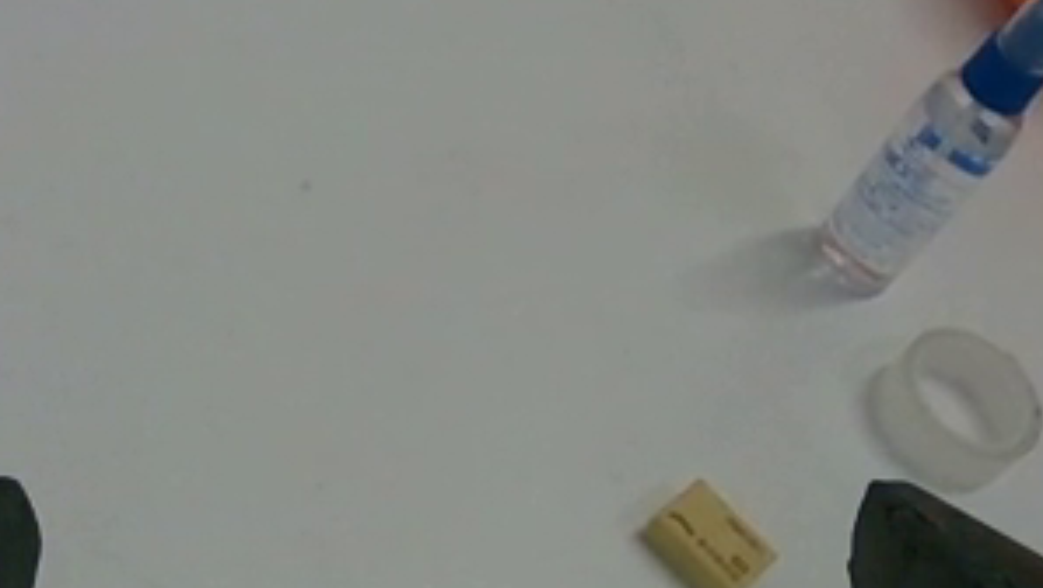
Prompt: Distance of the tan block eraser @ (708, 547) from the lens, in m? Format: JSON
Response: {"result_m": 0.382}

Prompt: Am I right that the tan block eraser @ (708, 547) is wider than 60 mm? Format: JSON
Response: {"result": false}

